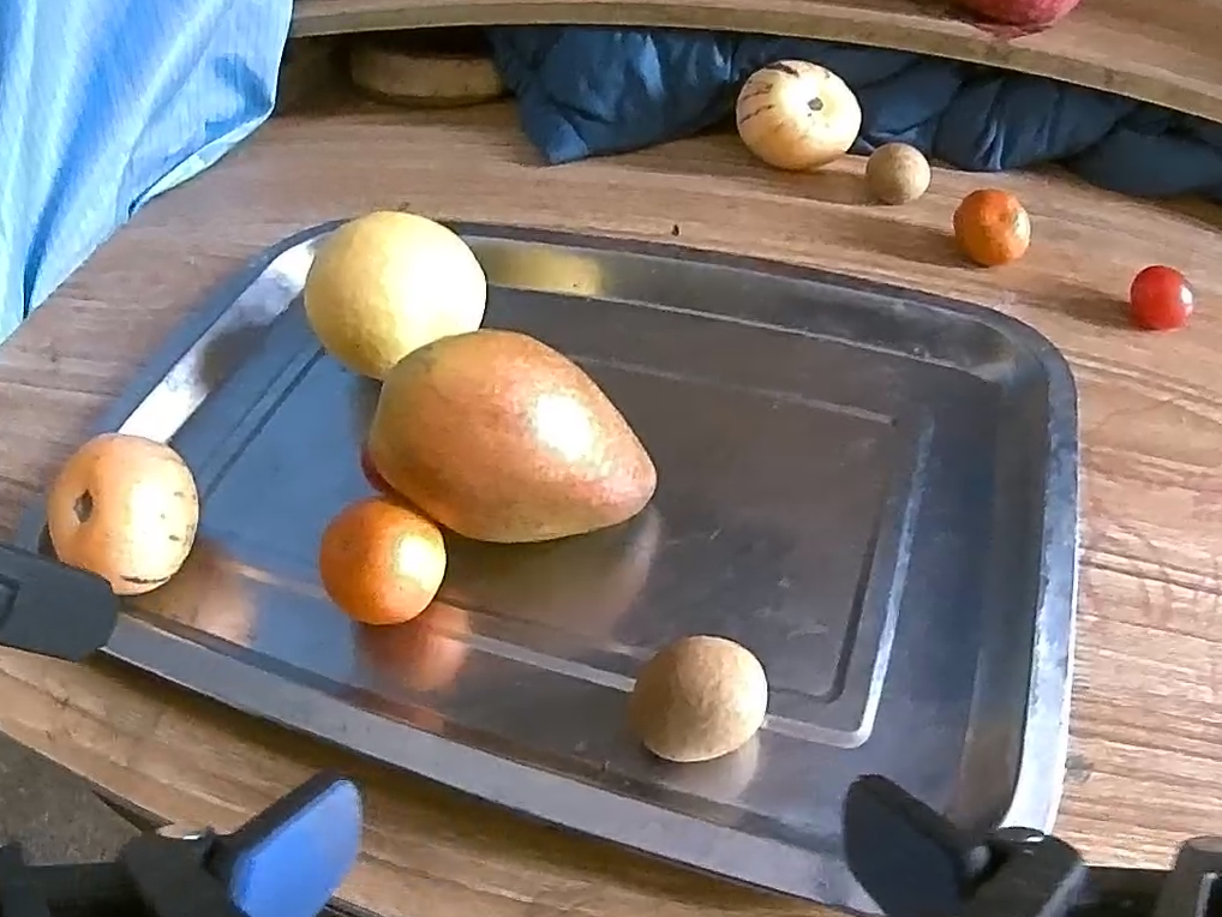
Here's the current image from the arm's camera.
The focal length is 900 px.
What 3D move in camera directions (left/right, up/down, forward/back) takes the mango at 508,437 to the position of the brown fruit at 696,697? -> right: 0.041 metres, down: 0.056 metres and back: 0.022 metres
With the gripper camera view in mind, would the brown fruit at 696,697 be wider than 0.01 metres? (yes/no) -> yes
